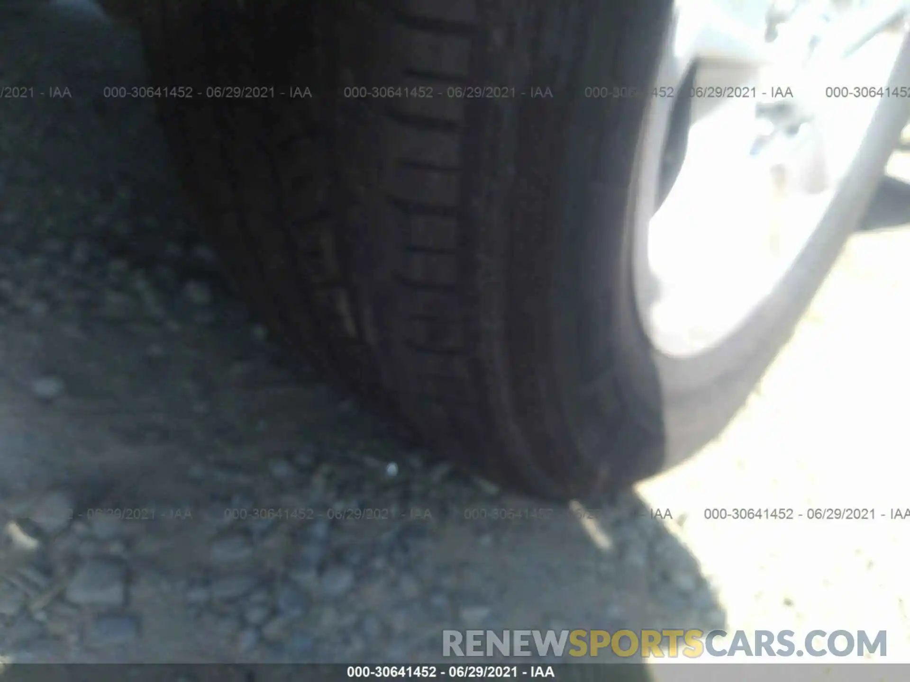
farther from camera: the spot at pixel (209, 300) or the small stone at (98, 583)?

spot at pixel (209, 300)

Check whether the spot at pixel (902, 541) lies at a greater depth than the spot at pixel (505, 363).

yes

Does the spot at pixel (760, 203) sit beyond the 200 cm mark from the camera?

no

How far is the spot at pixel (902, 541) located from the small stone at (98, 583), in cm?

49.1

